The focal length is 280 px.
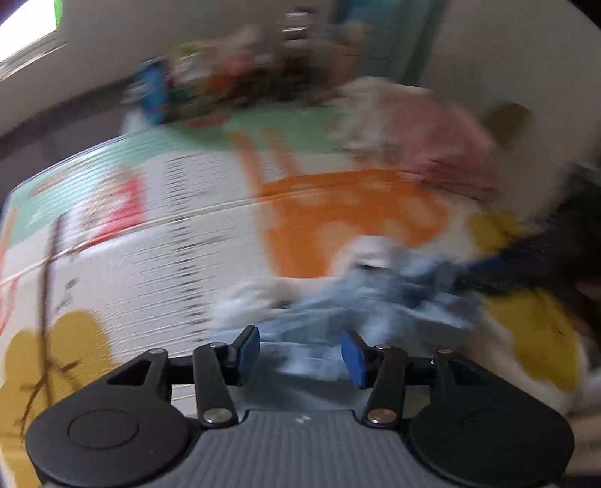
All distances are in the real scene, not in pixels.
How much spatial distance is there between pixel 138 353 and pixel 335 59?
0.78 m

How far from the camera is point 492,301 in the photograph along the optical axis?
1.202 ft

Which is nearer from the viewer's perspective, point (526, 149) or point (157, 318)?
point (157, 318)

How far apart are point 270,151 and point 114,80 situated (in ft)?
3.27

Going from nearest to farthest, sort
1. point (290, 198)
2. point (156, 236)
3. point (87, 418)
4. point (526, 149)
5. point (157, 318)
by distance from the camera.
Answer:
point (87, 418)
point (157, 318)
point (156, 236)
point (290, 198)
point (526, 149)

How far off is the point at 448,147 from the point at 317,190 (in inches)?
10.88

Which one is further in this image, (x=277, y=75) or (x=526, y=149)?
(x=526, y=149)

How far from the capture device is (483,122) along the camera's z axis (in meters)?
1.22

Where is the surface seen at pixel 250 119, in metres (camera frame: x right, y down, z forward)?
(-0.112, -0.304, 0.531)

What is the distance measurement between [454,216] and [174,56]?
2.299 ft

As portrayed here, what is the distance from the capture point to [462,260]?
0.40 m

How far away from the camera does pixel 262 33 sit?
0.55m

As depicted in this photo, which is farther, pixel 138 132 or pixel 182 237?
pixel 138 132

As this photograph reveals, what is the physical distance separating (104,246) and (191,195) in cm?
15.5

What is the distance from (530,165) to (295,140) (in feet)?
4.62

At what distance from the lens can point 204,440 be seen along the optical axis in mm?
49

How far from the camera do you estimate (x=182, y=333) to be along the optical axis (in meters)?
0.28

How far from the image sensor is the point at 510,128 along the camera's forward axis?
3.564 ft

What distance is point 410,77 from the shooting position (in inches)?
57.15

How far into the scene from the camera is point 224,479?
39mm

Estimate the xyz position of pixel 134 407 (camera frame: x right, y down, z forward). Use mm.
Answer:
(-43, 37, 55)

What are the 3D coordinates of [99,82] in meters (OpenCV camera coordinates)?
(-0.872, -0.773, 0.758)

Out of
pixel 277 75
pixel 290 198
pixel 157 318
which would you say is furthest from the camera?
pixel 277 75
